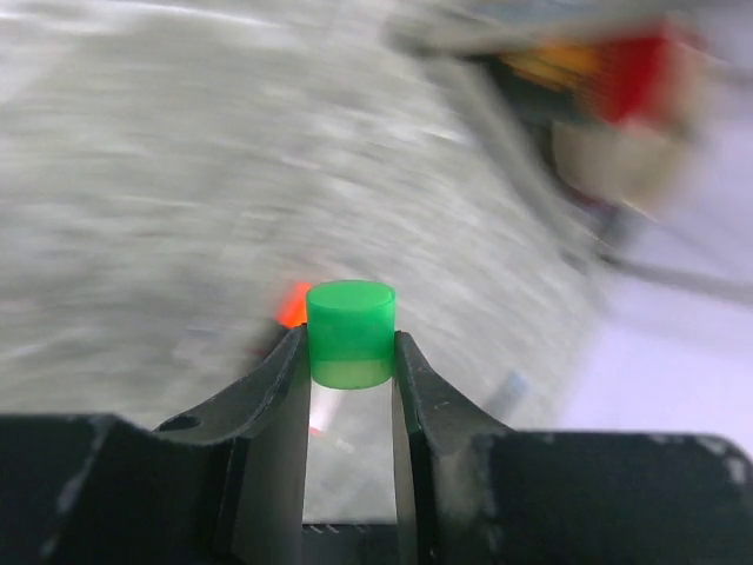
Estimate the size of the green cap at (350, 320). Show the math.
Actual span ≈ 3.3 cm
Opposite edges: (350, 281), (350, 389)
Apparent span = 389 - 281 = 108 px
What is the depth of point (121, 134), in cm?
22.8
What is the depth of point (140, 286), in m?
0.255
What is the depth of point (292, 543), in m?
0.102
